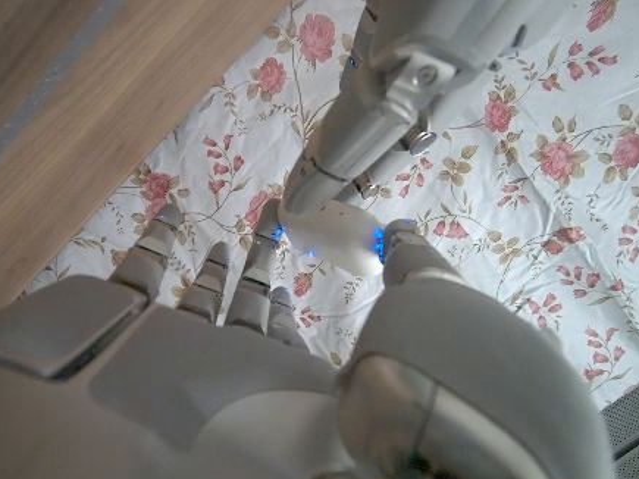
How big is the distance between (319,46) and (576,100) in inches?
15.88

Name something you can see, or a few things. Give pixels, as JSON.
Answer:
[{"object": "white case", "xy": [341, 238]}]

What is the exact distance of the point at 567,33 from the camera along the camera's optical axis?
0.553 metres

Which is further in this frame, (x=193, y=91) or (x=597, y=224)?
(x=597, y=224)

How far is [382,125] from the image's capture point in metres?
0.095

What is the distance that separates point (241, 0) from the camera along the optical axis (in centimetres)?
40.3

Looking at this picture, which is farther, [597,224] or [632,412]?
[632,412]

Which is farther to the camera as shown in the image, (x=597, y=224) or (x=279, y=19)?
(x=597, y=224)

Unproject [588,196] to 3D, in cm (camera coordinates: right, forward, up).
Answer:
(42.4, 59.2, 6.3)

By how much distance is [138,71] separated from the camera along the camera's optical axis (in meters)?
0.342

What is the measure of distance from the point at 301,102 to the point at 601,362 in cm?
67.0

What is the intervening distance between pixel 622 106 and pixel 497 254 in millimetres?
264

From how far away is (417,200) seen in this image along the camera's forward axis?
586mm

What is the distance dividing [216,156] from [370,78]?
0.502m

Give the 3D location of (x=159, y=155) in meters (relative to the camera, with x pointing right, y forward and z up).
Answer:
(-0.280, 0.538, 0.136)

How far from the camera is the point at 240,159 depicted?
21.68 inches

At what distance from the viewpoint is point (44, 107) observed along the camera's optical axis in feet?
0.898

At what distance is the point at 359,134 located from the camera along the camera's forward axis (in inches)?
3.87
